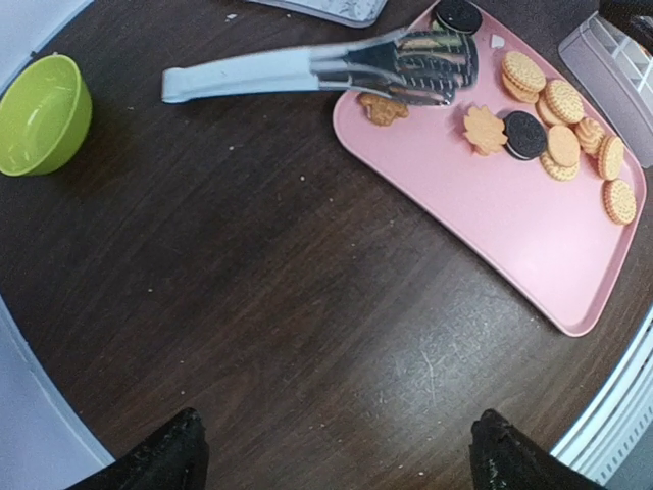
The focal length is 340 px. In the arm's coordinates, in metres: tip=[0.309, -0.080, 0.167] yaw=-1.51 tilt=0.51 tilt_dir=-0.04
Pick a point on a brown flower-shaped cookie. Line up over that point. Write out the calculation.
Brown flower-shaped cookie: at (484, 127)
Going straight down, the gripper lands at: (327, 343)
Gap right in the image ~ 0.130 m
Gap up in the image ~ 0.173 m
Image right, in the arm's axes = (cos(yaw), sin(yaw)) = (cos(-1.51), sin(-1.51)) = (0.061, -0.998)
Image up, in the arm's axes = (-sin(yaw), cos(yaw)) = (0.998, 0.061)
Move = gap right * image right + gap up * image up = 0.130 * (0.061, -0.998) + 0.173 * (0.998, 0.061) = (0.181, -0.119) m
Goal = tip + move = (0.309, -0.080) + (0.181, -0.119) = (0.490, -0.199) m
Distance to move = sqrt(0.181**2 + (-0.119)**2) = 0.217 m
Lined up before moving (within 0.02 m)? 0.217 >= 0.02, so no
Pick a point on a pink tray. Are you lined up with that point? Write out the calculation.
Pink tray: at (543, 230)
Going straight down, the gripper lands at: (327, 343)
Gap right in the image ~ 0.191 m
Gap up in the image ~ 0.090 m
Image right, in the arm's axes = (cos(yaw), sin(yaw)) = (cos(-1.51), sin(-1.51)) = (0.061, -0.998)
Image up, in the arm's axes = (-sin(yaw), cos(yaw)) = (0.998, 0.061)
Move = gap right * image right + gap up * image up = 0.191 * (0.061, -0.998) + 0.090 * (0.998, 0.061) = (0.101, -0.185) m
Goal = tip + move = (0.309, -0.080) + (0.101, -0.185) = (0.410, -0.265) m
Distance to move = sqrt(0.101**2 + (-0.185)**2) = 0.211 m
Lined up (within 0.02 m)? 0.211 >= 0.02, so no
